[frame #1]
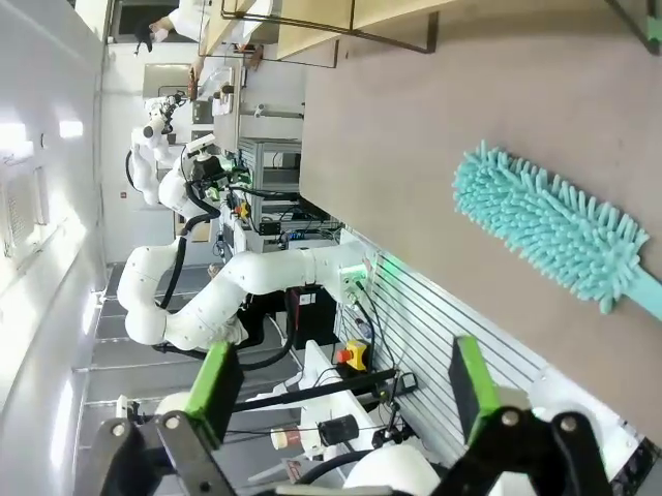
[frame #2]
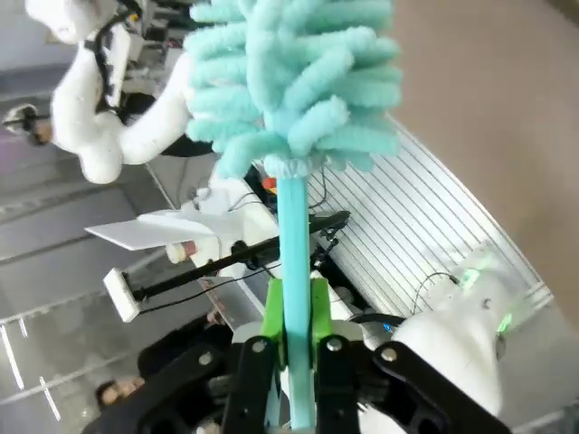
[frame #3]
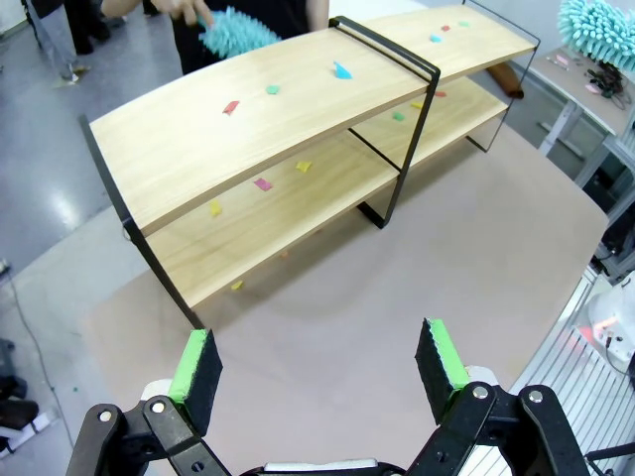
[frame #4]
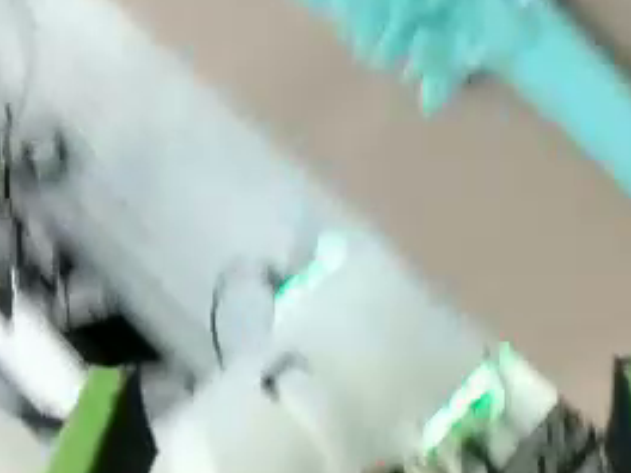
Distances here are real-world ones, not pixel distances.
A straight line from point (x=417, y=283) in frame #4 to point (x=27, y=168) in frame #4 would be 534 mm long.
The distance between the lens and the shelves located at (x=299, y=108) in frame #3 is 385 mm.
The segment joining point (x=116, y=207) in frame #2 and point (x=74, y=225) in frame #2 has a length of 612 mm.
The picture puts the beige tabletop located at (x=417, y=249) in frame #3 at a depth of 701 mm.
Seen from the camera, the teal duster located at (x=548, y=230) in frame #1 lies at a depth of 400 mm.
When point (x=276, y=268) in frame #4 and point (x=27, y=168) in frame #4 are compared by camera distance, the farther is point (x=27, y=168) in frame #4.
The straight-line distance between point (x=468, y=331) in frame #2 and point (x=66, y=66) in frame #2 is 6231 mm.
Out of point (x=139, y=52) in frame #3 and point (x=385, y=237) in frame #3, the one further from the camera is point (x=139, y=52) in frame #3.
